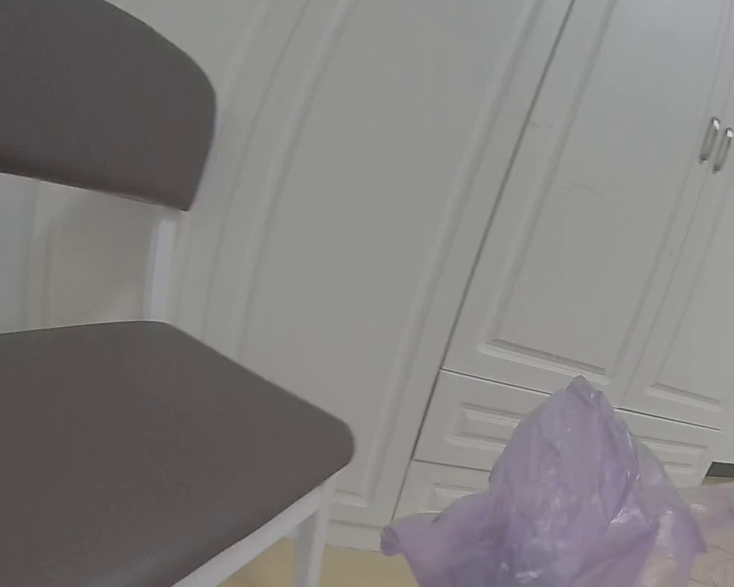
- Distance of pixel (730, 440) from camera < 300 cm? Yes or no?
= yes
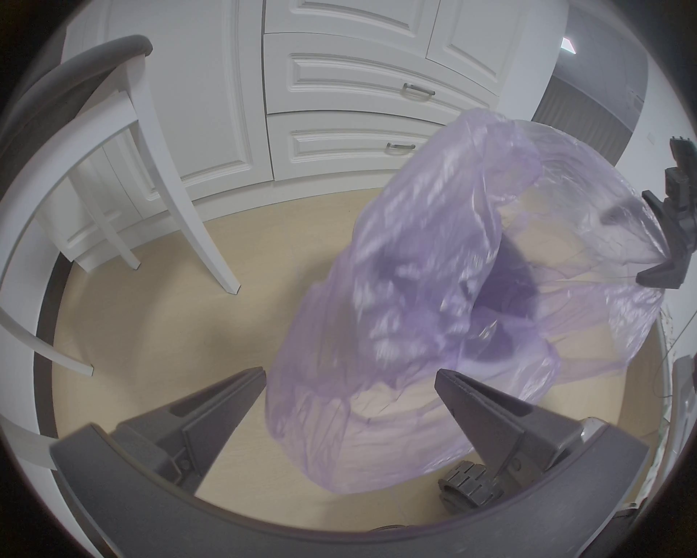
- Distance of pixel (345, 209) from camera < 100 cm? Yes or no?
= yes
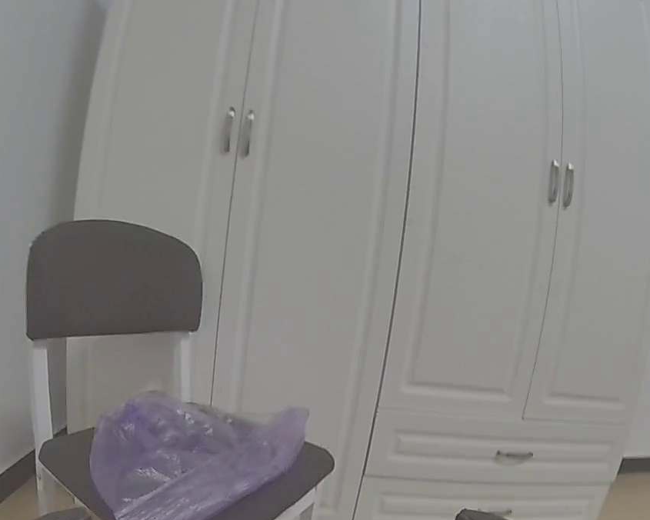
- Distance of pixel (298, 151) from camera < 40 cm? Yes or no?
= no
